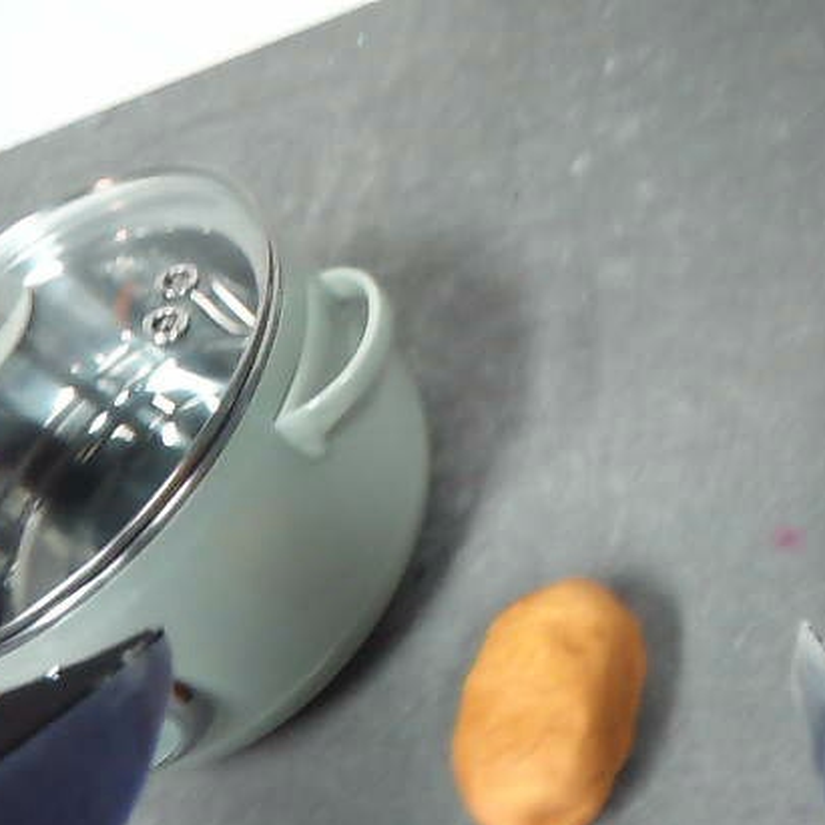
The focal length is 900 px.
From the jaws, how far left or right is the lid at x=51, y=390, in millimetres?
Answer: Close to 219 mm to the left.
Say whether the pot at x=131, y=426 is less than 800 mm from the pincer tips.
Answer: Yes.
Along the tool's pointing axis, how far past the tip is the lid at x=51, y=390, in millimetres?
Answer: Close to 315 mm.
